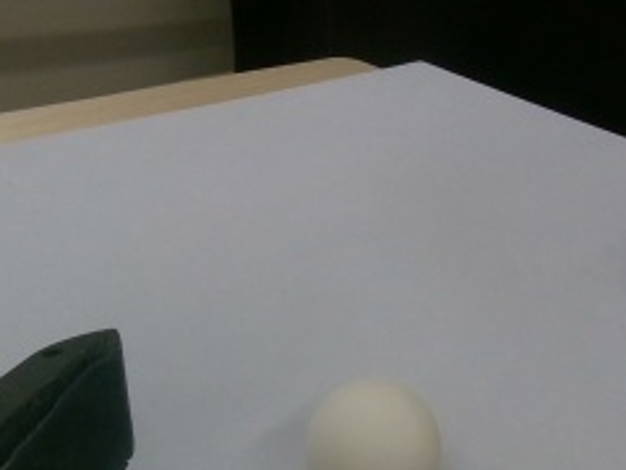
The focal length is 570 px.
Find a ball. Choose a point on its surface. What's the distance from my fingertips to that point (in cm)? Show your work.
Where the fingertips would meet: pixel (390, 351), depth ~ 11.4 cm
Ball: pixel (371, 447), depth ~ 15.2 cm
Forward = object depth - fingertip depth = 15.2 - 11.4 = 3.8 cm
Right of the fingertips ~ -0.2 cm
Down from the fingertips ~ 2.8 cm
Distance = sqrt(forward**2 + right**2 + down**2) = sqrt(3.8**2 + (-0.2)**2 + 2.8**2) = 4.7 cm
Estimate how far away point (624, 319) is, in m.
0.270
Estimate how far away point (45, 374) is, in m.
0.068
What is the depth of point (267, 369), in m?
0.218
